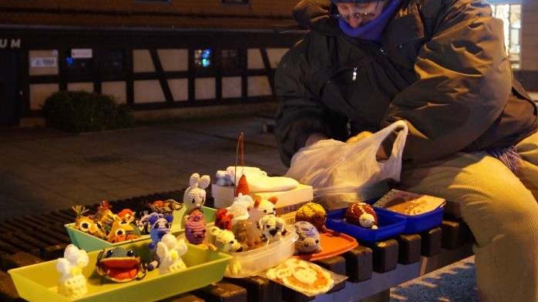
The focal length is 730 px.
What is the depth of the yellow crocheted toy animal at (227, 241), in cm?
243.0
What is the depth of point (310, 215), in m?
2.869
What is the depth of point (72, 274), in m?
2.064
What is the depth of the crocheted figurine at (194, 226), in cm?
251.0
